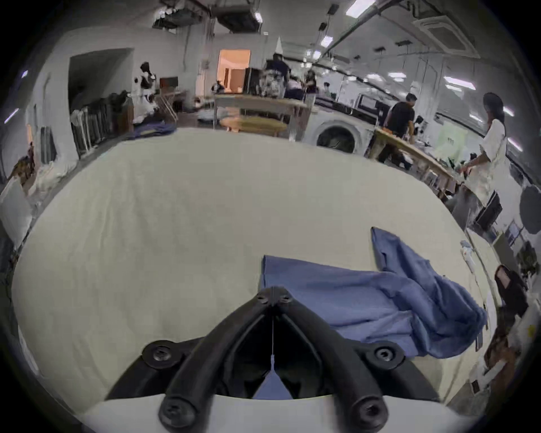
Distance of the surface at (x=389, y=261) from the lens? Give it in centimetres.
27.7

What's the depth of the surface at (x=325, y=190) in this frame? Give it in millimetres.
444

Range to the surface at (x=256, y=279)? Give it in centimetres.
22.7

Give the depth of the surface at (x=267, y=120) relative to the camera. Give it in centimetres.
165.1

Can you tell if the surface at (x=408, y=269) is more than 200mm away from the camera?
yep

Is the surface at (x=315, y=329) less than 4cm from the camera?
nope

